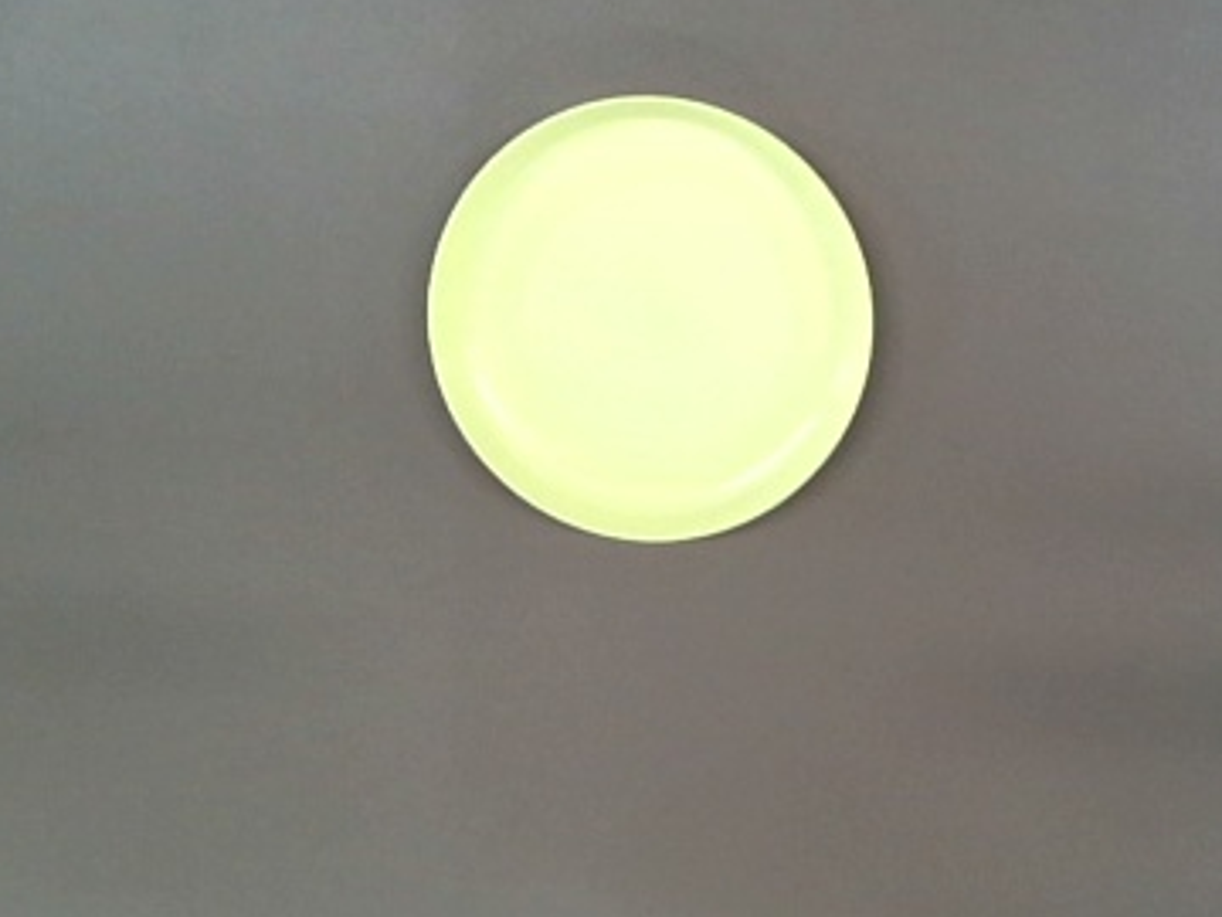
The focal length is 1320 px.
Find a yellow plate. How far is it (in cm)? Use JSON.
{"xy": [650, 290], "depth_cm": 55.5}
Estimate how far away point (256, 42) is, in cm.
53.3
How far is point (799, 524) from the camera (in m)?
0.585
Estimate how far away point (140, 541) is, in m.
0.585
